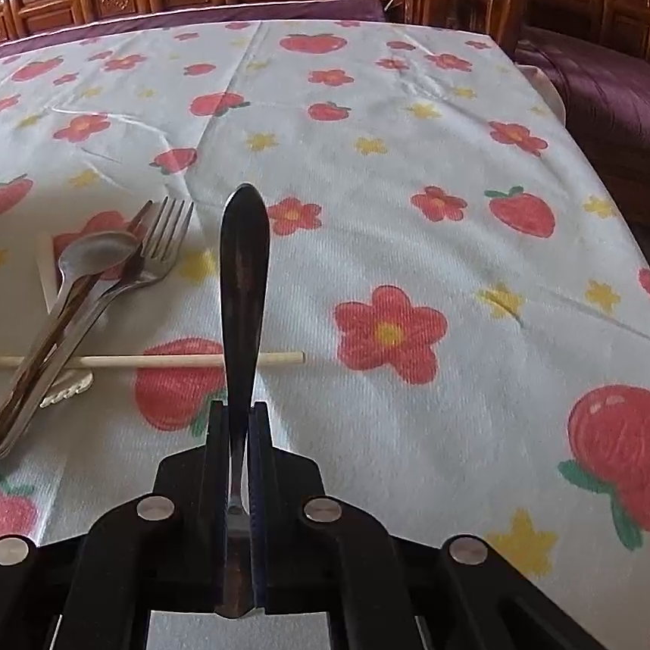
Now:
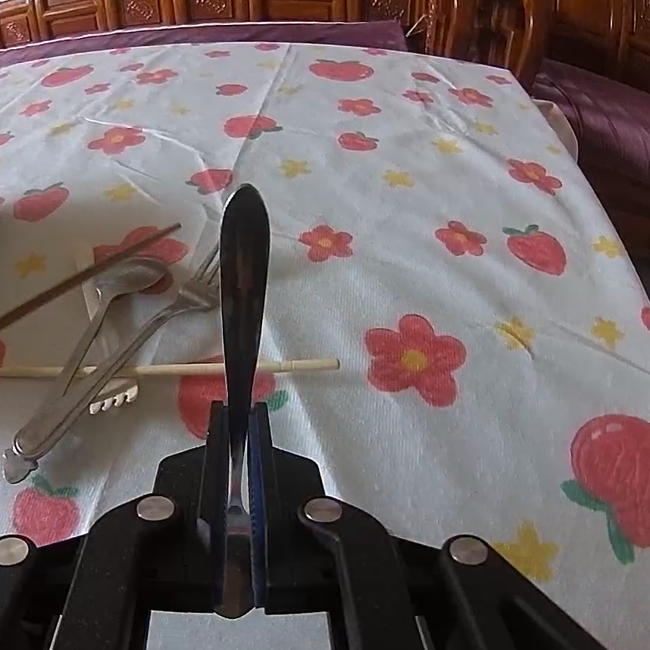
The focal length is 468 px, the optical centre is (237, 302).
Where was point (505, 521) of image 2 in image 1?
[496, 509]
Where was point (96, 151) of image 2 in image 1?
[61, 141]
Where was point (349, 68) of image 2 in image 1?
[321, 41]
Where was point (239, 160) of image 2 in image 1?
[204, 138]
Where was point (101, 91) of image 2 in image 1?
[70, 81]
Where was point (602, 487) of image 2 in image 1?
[604, 466]
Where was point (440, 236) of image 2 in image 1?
[416, 202]
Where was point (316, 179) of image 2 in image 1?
[283, 151]
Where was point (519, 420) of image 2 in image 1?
[508, 395]
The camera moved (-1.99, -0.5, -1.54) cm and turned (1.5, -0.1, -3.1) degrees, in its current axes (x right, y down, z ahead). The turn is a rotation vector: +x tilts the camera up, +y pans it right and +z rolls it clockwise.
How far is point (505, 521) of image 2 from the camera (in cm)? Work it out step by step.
Same point in image 1: (496, 509)
Lens distortion: too large to triangulate
Depth ≈ 16.5 cm
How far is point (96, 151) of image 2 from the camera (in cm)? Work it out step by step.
Same point in image 1: (61, 141)
Lens distortion: too large to triangulate
Depth ≈ 40.4 cm
